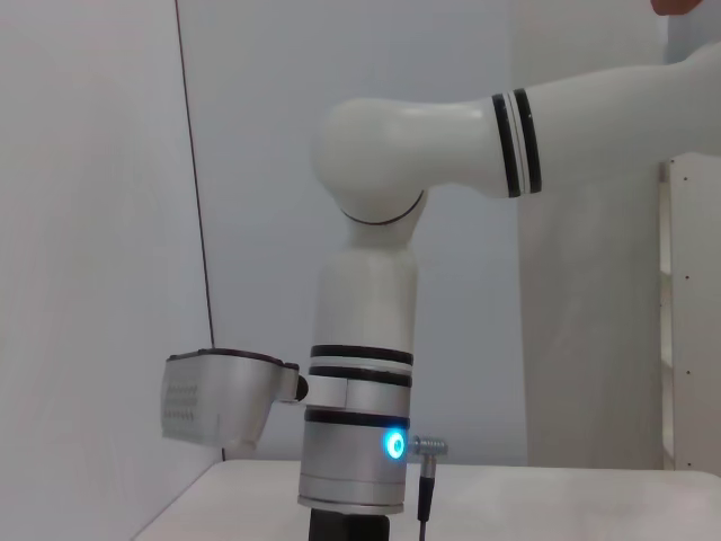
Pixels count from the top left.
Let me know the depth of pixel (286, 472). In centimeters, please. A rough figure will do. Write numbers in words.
Eighty-one centimetres
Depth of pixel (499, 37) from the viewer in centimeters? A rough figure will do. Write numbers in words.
Seventy-six centimetres
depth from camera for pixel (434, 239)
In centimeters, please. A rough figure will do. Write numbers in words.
Seventy-nine centimetres
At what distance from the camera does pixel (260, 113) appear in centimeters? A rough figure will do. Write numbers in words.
Eighty-one centimetres
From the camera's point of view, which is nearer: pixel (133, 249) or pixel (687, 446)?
Pixel (133, 249)
